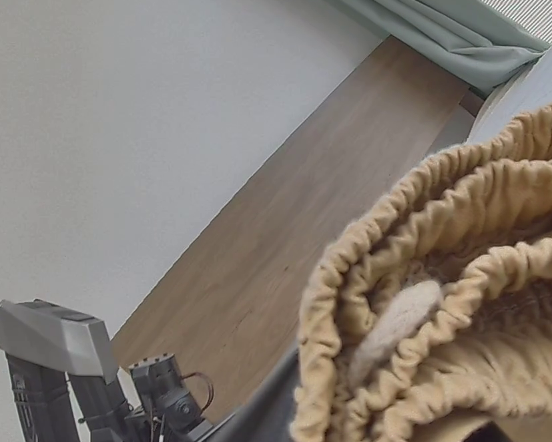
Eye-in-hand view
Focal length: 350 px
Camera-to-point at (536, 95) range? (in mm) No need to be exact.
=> 678 mm
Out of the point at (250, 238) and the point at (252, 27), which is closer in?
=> the point at (250, 238)
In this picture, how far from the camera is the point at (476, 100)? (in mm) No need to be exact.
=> 1147 mm
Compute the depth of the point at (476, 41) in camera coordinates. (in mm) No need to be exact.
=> 937 mm
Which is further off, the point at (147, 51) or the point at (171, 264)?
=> the point at (147, 51)
